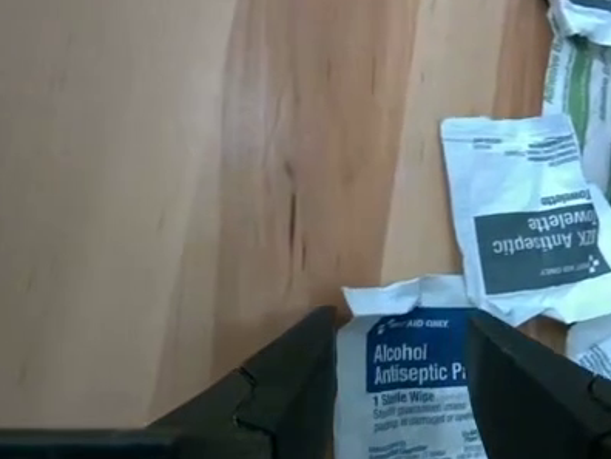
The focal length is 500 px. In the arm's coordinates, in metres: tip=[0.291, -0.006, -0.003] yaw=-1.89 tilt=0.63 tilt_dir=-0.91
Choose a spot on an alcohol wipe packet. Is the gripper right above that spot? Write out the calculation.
Alcohol wipe packet: pixel (406, 388)
Where the gripper would land: (406, 340)
Gap right in the picture ≈ 0.000 m
Gap up in the picture ≈ -0.009 m
Picture right, in the arm's axes = (cos(yaw), sin(yaw)) = (cos(-1.89), sin(-1.89)) = (-0.314, -0.949)
Picture up, in the arm's axes = (-sin(yaw), cos(yaw)) = (0.949, -0.314)
Move = gap right * picture right + gap up * picture up = 0.000 * (-0.314, -0.949) + (-0.009) * (0.949, -0.314) = (-0.009, 0.003) m
Goal = tip + move = (0.291, -0.006) + (-0.009, 0.003) = (0.282, -0.003) m
Length of the move = sqrt((-0.009)^2 + 0.003^2) = 0.009 m
Lined up (within 0.02 m)? 0.009 < 0.02, so yes
